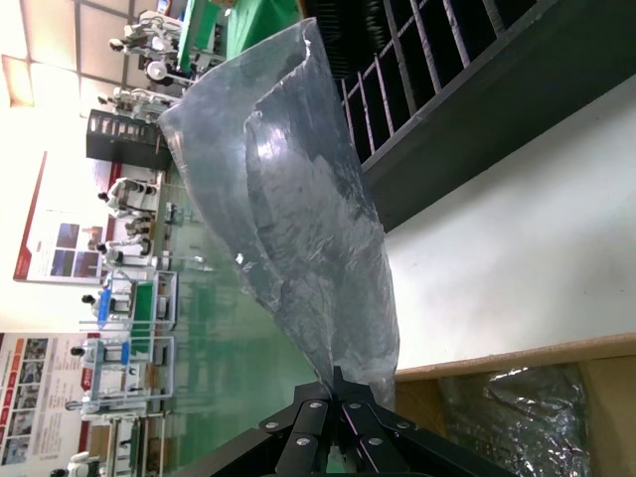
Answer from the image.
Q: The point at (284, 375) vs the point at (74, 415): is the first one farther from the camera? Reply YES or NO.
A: NO
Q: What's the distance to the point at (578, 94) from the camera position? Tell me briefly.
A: 0.38 meters, roughly.
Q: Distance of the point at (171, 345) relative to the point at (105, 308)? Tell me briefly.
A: That's roughly 1.12 meters.
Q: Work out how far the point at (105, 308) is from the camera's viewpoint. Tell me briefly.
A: Approximately 5.80 meters.
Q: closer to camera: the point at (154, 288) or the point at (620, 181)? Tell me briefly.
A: The closer one is the point at (620, 181).
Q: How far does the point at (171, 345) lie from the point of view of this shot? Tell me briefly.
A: About 6.12 meters from the camera.
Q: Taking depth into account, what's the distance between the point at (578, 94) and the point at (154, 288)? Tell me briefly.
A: They're about 6.48 meters apart.
